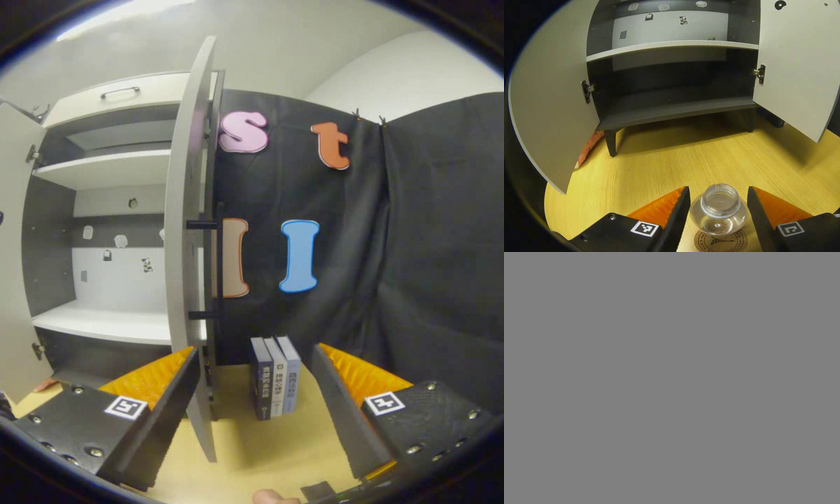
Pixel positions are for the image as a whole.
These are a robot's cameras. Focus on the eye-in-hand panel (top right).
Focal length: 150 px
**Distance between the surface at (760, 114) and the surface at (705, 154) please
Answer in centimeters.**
34.5 cm

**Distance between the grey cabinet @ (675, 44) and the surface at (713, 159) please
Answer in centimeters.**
33.3 cm

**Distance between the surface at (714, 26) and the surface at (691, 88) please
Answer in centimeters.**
33.5 cm

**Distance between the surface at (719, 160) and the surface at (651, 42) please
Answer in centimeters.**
55.1 cm

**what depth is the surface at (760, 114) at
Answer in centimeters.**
53.3 cm

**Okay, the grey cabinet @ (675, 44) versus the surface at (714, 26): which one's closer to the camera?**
the grey cabinet @ (675, 44)

